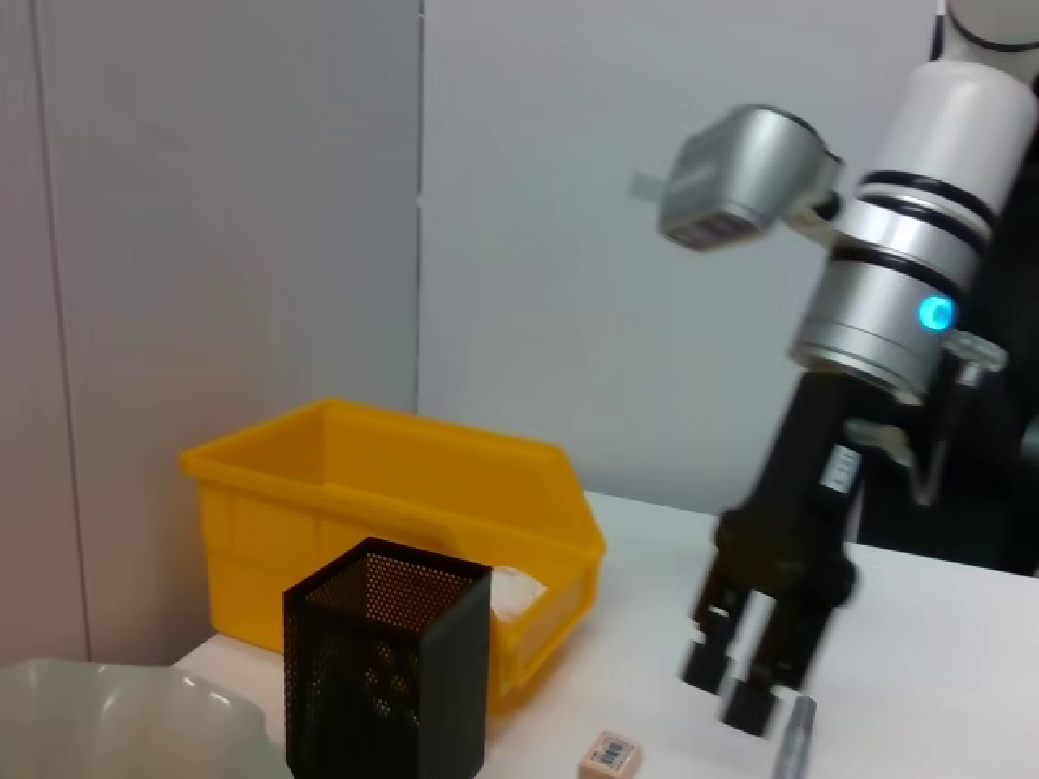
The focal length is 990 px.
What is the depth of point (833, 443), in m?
0.440
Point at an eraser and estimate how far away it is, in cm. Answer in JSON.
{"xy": [609, 752], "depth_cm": 49.8}
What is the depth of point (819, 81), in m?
0.772
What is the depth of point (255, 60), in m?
0.630
